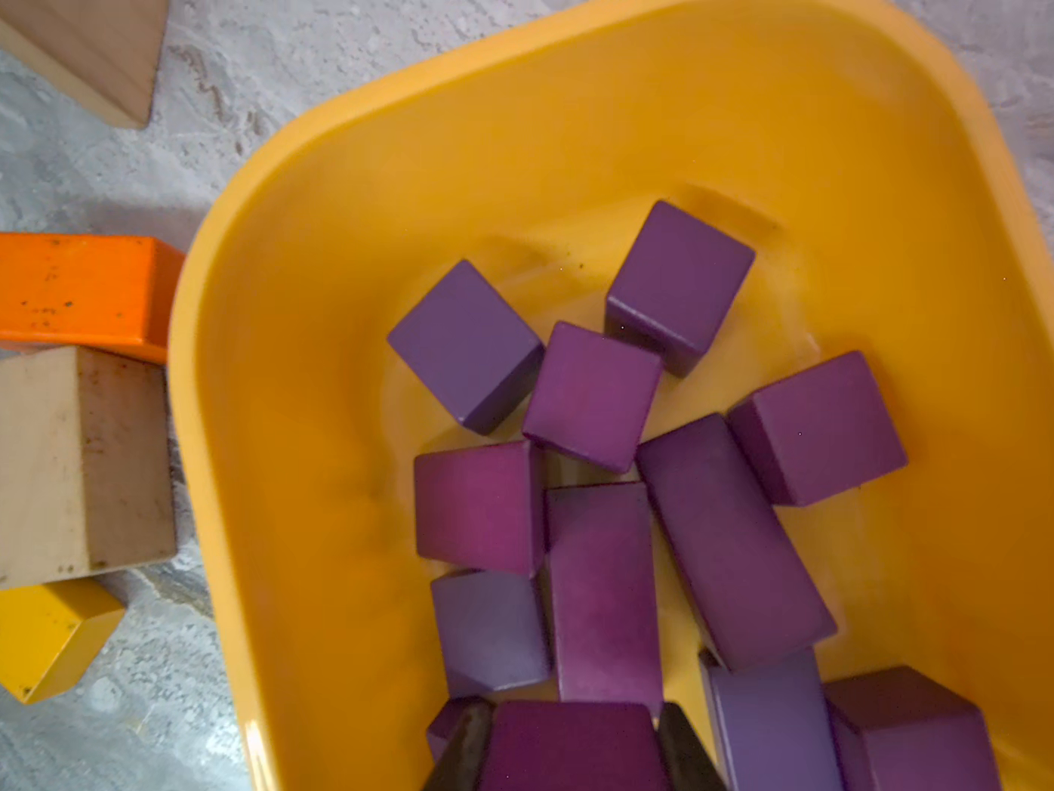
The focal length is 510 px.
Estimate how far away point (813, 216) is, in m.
0.136
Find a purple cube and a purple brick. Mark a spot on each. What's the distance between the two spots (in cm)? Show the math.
Purple cube: at (914, 750), depth ≈ 11.8 cm
Purple brick: at (763, 615), depth ≈ 12.9 cm
Offset across the image ≈ 4.0 cm
Depth offset = 12.9 - 11.8 = 1.1 cm
Distance = sqrt(offset across the image^2 + depth offset^2) = sqrt(4.0^2 + 1.1^2) = 4.1 cm
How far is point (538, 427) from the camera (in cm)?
12.7
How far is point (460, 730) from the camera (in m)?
0.085
